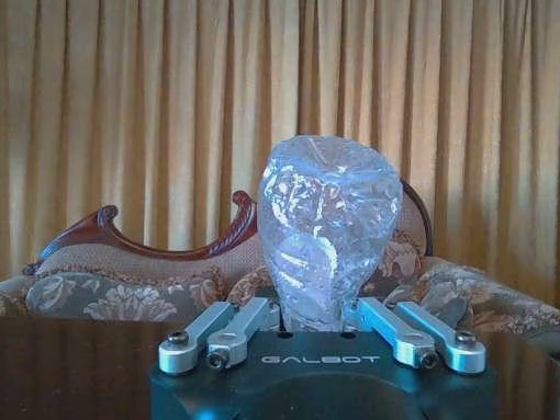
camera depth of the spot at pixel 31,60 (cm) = 229.5
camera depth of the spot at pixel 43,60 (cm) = 229.5
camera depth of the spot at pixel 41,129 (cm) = 232.0
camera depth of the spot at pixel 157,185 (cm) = 234.3
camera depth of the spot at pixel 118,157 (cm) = 232.8
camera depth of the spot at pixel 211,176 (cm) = 233.0
